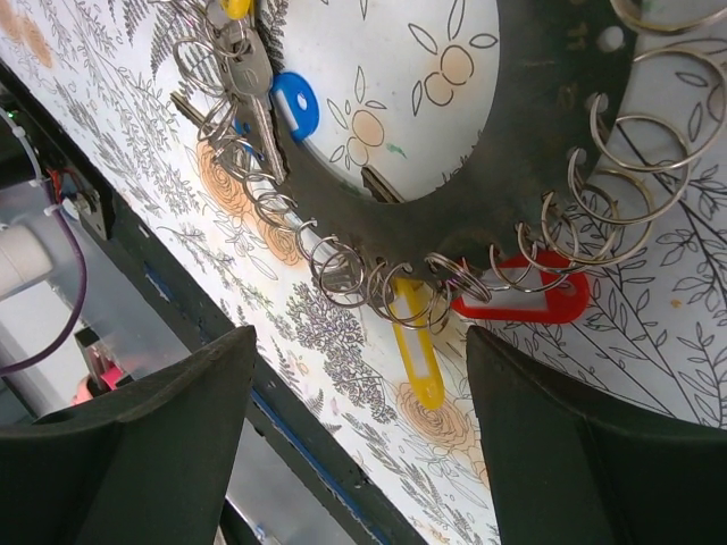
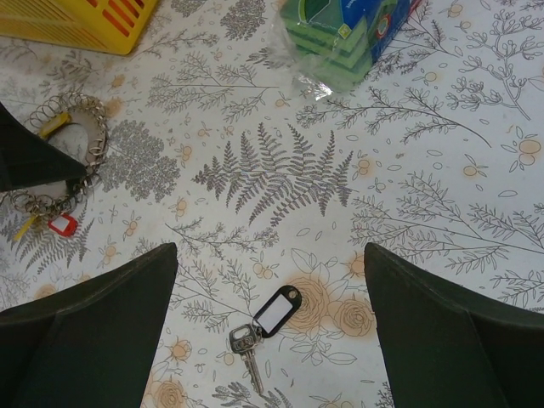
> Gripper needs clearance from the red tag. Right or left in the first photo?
left
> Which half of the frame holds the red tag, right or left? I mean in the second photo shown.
left
